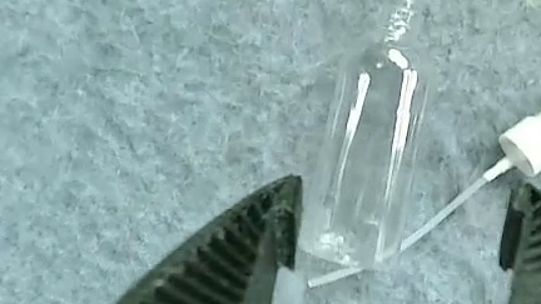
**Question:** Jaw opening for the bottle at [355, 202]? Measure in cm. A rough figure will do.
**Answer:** 4 centimetres

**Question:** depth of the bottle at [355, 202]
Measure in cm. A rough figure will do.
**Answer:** 25 centimetres

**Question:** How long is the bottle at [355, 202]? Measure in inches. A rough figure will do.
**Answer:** 4 inches

